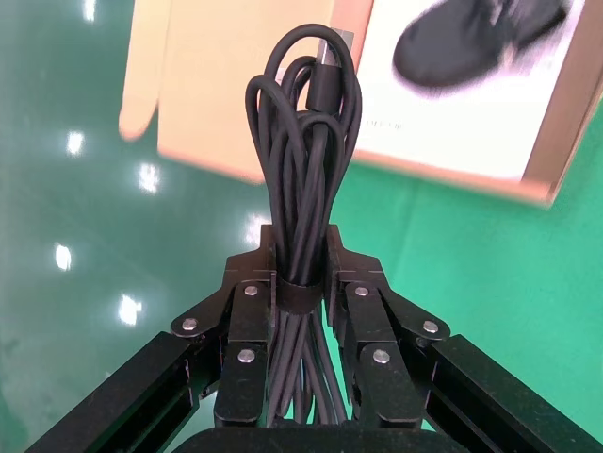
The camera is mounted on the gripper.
Along the viewing direction, how far away is the point at [157, 220]? In cm, please. Answer in a sentence.

Its depth is about 51.4 centimeters.

What distance is the point at [508, 130] from the camera at? In cm, please. Answer in a sentence.

Its depth is about 29.0 centimeters.

Kindly provide the distance between the point at [71, 260] and the point at [432, 359]. In cm, please. Tell me briefly.

approx 68.8 centimeters

In three-dimensional space, how far apart are the point at [157, 220] and the point at [214, 139]? In cm, please. Answer in a sentence.

My estimate is 16.9 centimeters.

